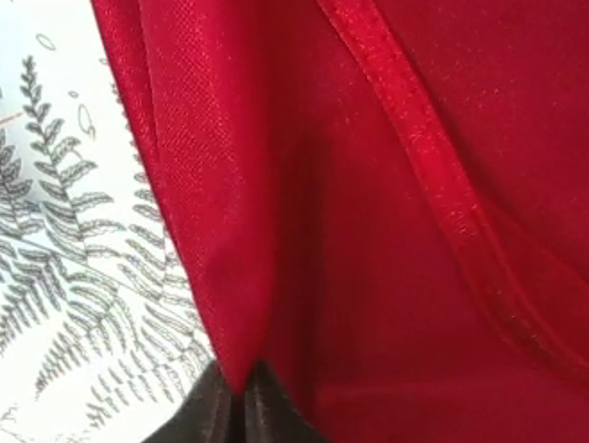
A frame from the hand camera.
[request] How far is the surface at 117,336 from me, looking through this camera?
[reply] 19.1 centimetres
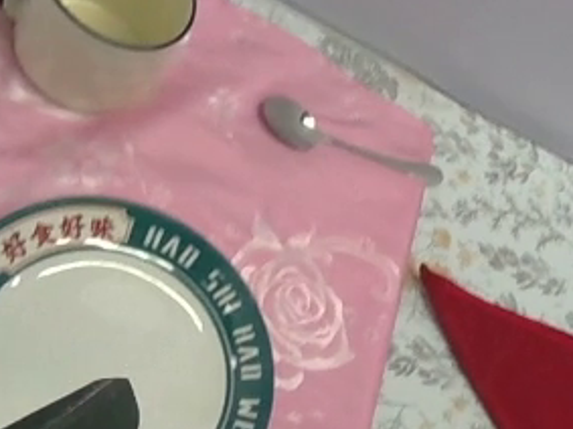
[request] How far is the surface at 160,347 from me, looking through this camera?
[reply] 48.4 centimetres
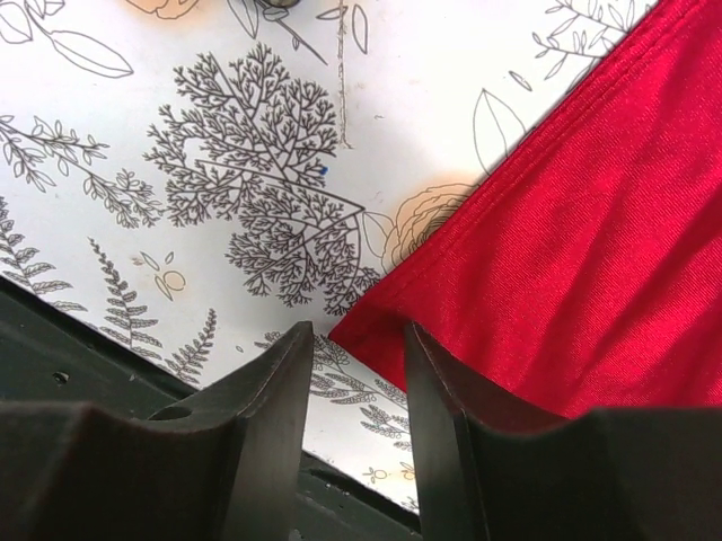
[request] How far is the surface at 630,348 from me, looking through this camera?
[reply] 15.4 centimetres
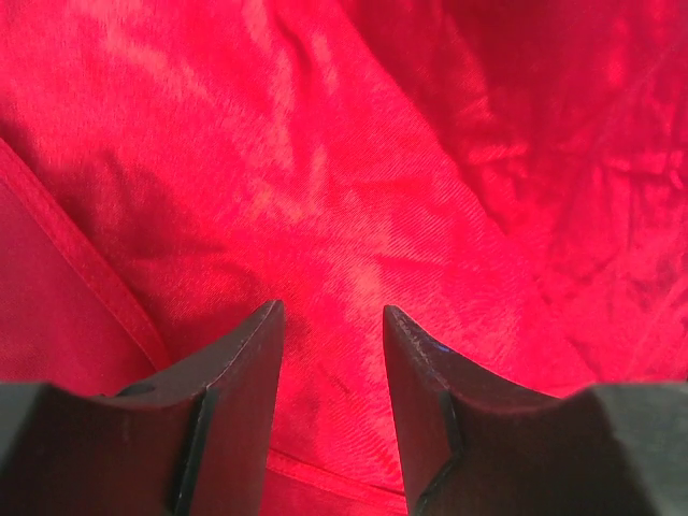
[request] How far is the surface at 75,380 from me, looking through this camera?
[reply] 14.6 centimetres
